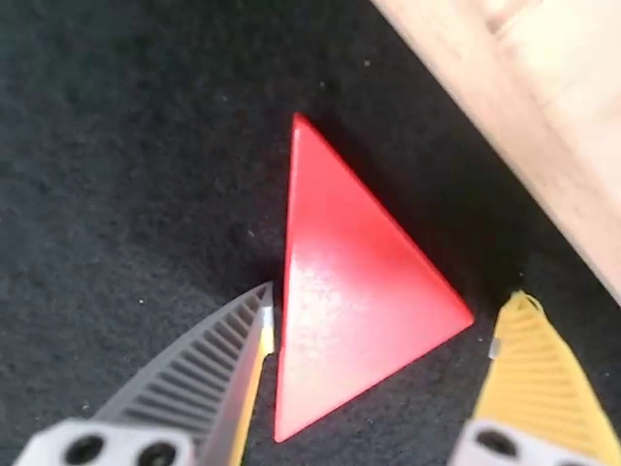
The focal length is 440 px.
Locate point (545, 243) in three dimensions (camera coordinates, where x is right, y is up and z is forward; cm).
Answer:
(6.2, -0.4, 11.2)

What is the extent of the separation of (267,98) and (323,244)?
3.6 cm

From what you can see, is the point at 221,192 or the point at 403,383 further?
the point at 403,383

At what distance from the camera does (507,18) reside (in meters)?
0.082

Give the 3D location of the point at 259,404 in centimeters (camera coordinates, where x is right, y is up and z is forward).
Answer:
(-1.2, -5.2, 12.9)

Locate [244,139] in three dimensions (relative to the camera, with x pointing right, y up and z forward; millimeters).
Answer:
(-12, 19, 96)

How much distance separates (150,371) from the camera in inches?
3.53

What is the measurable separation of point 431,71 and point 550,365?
2.60 inches

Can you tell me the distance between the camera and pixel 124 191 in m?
0.099

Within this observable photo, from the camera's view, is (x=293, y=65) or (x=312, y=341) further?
(x=312, y=341)

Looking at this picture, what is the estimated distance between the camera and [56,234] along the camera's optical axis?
3.99 inches

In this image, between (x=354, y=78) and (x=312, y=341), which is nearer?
(x=354, y=78)

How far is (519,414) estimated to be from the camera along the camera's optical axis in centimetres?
8.2

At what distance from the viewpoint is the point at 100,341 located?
115mm

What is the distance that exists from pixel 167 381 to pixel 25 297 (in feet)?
0.155

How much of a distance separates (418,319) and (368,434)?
0.050 metres

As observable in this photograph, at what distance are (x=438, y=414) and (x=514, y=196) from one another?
72 mm

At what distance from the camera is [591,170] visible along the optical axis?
9.7 centimetres

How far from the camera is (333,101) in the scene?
0.094 meters

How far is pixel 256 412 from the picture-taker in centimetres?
13.1
